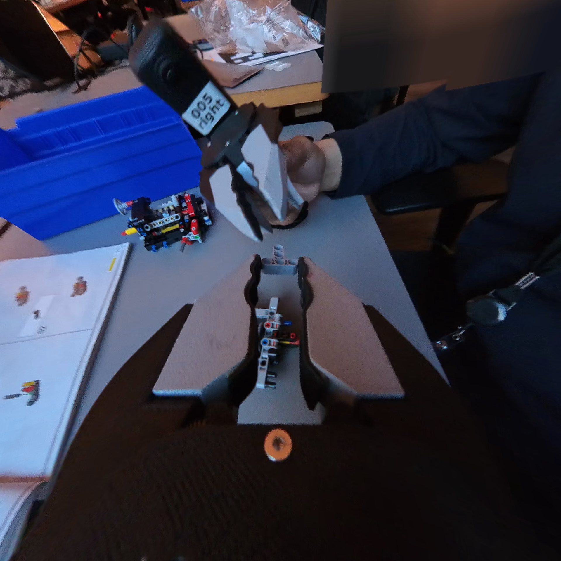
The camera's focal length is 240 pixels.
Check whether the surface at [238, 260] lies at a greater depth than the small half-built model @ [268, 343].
Yes.
